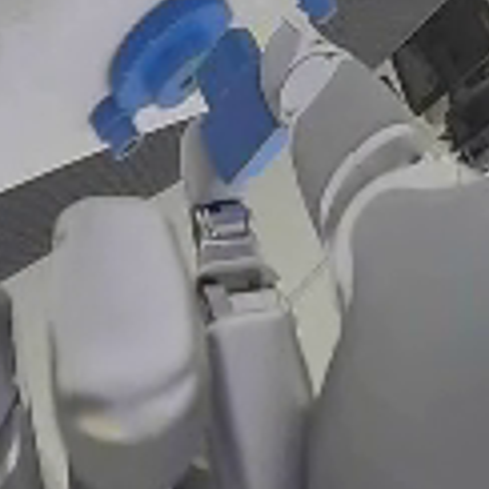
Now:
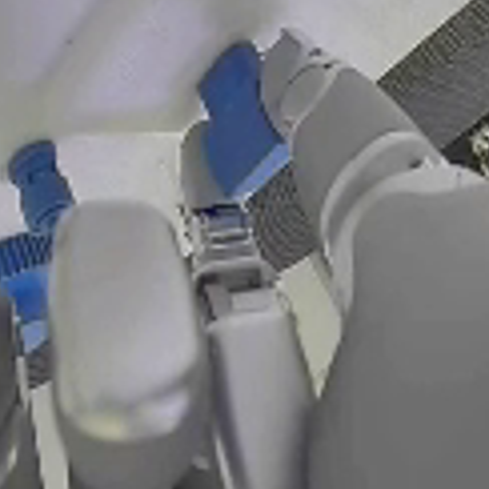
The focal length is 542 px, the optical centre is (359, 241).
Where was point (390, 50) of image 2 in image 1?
out of view
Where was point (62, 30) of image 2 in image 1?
out of view
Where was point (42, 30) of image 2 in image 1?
out of view
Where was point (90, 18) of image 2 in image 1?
out of view
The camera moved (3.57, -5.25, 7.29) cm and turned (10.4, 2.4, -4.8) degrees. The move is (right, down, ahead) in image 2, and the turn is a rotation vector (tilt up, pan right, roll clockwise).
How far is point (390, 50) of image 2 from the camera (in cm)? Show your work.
Same point in image 1: out of view, so can't triangulate
Depth ≈ 21.5 cm
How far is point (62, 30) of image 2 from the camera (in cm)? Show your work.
Same point in image 1: out of view, so can't triangulate
Depth ≈ 9.5 cm
